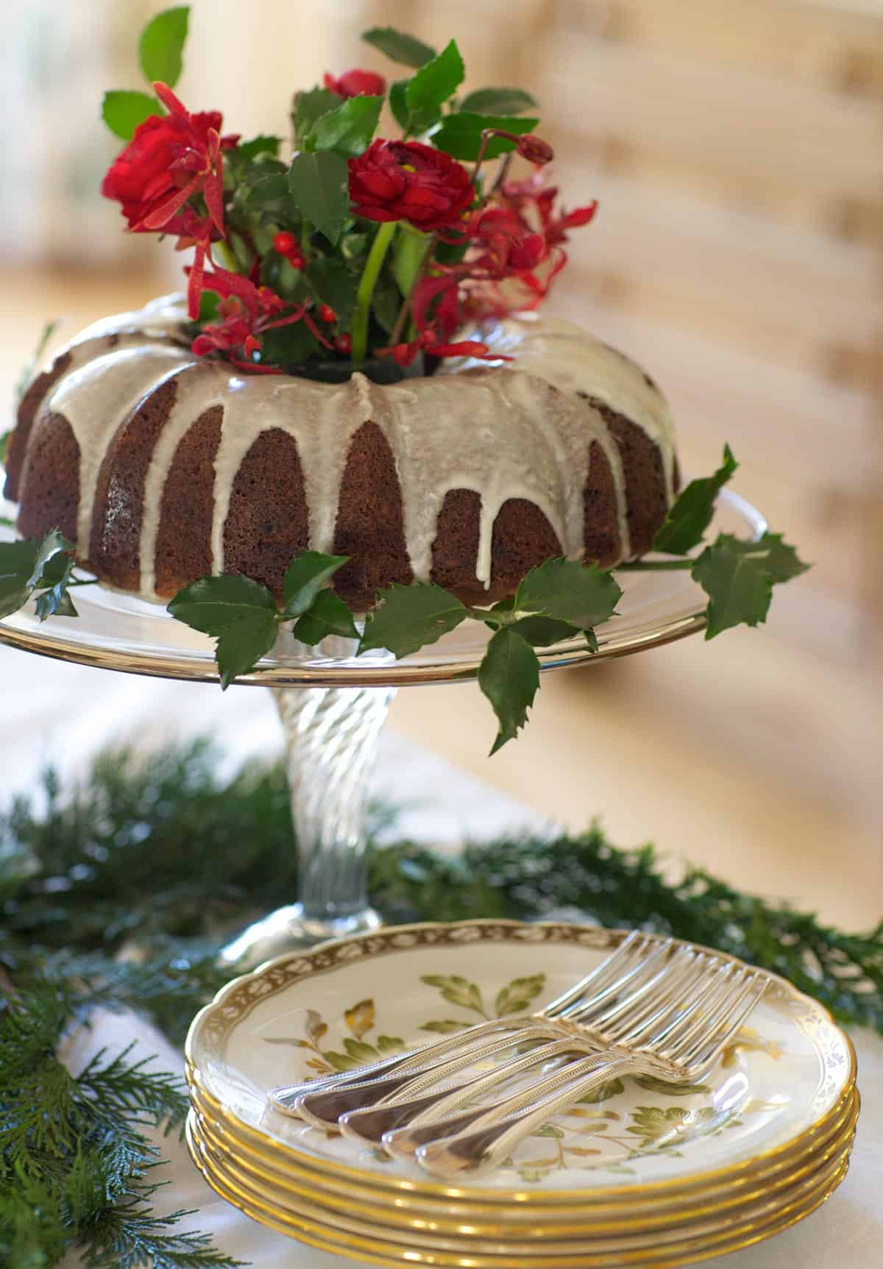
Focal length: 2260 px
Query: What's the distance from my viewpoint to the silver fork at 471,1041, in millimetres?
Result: 705 millimetres
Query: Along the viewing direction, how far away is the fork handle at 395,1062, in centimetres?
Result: 69.2 centimetres
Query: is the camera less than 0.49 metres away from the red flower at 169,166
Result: no
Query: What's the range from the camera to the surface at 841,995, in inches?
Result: 33.2 inches
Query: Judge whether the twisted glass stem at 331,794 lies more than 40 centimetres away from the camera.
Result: yes
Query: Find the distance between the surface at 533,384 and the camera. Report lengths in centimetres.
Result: 81.8 centimetres
